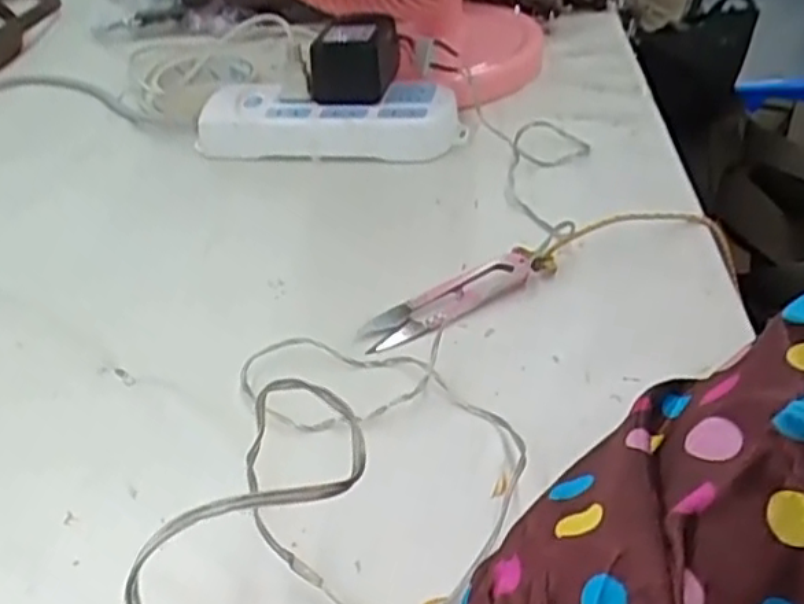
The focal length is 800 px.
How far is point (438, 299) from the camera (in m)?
0.417
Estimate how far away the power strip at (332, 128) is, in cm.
59.4
